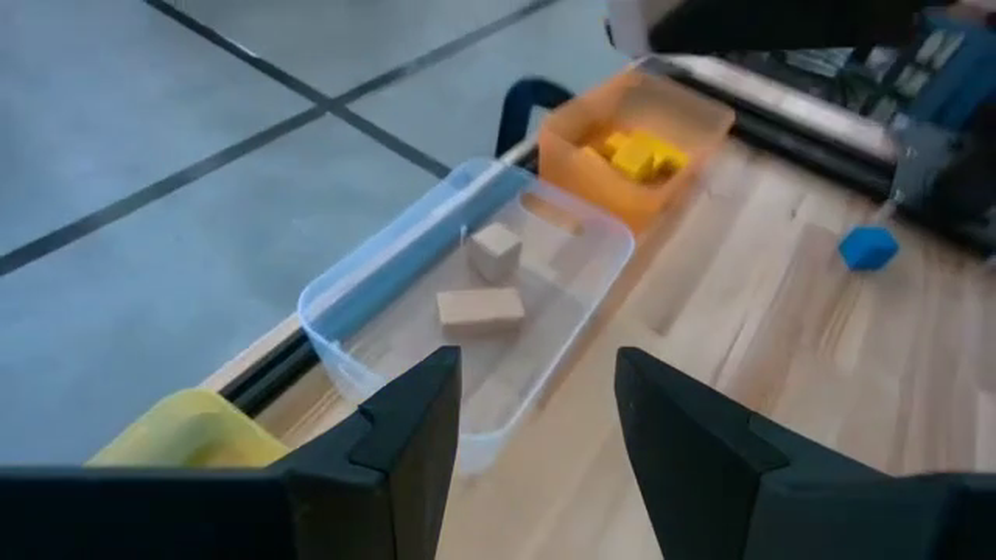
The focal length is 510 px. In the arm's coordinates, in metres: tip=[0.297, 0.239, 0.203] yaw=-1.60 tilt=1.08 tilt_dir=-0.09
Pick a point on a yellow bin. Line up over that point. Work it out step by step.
Yellow bin: pixel (195, 433)
Where the gripper would land: below the picture
Offset right in the picture ≈ -0.157 m
Offset up in the picture ≈ 0.062 m
Picture right, in the arm's axes = (cos(yaw), sin(yaw)) = (cos(-1.60), sin(-1.60)) = (-0.029, -1.000)
Picture up, in the arm's axes = (-sin(yaw), cos(yaw)) = (1.000, -0.029)
Move = offset right * picture right + offset up * picture up = -0.157 * (-0.029, -1.000) + 0.062 * (1.000, -0.029) = (0.067, 0.155) m
Target = tip + move = (0.297, 0.239) + (0.067, 0.155) = (0.364, 0.394) m
Distance to move = sqrt(0.067^2 + 0.155^2) = 0.169 m
Lined up already (within 0.02 m)? 0.169 >= 0.02, so no
